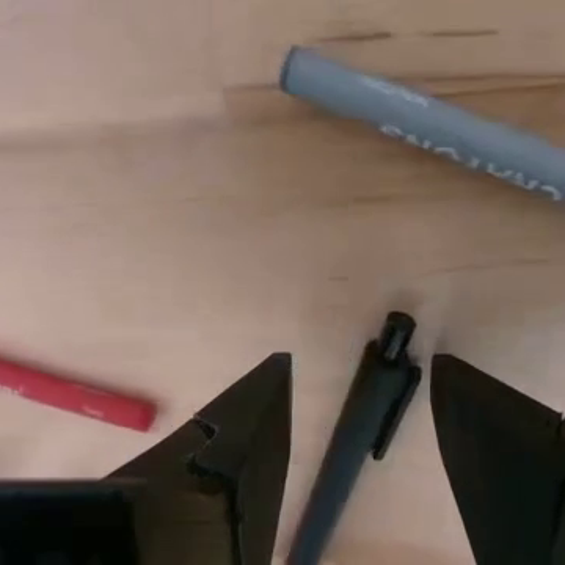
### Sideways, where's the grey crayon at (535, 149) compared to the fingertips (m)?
Right: 0.023 m.

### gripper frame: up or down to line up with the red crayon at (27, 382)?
Down.

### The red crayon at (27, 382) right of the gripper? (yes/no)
No.

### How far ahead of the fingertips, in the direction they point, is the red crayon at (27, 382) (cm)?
3.0 cm.

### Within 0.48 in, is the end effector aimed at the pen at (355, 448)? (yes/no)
No.

